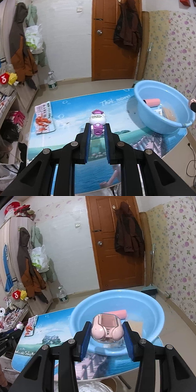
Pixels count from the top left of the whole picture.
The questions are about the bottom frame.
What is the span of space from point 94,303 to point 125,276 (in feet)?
4.791

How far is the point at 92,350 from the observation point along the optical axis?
0.143m

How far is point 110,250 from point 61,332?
1447 millimetres

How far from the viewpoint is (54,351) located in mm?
62

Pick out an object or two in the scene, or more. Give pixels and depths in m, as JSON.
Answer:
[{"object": "single blue basin", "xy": [156, 315], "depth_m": 0.206}]

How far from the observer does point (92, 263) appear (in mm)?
1520

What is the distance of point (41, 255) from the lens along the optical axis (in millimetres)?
976

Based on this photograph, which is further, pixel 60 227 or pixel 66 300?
pixel 66 300

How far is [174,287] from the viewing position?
36.52 inches

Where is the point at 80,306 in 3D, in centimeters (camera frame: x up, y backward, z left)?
(-3.9, -29.3, 5.8)

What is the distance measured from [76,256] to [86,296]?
750mm

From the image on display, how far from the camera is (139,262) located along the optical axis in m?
1.510

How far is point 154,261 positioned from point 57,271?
169.7 centimetres

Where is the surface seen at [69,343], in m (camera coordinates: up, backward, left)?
(-0.042, -0.069, 0.025)

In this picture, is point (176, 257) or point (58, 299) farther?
point (58, 299)

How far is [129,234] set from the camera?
111.5 centimetres

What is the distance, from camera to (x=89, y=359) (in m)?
0.208

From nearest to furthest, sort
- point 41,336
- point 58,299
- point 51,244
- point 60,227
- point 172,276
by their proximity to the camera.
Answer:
point 41,336
point 172,276
point 60,227
point 51,244
point 58,299
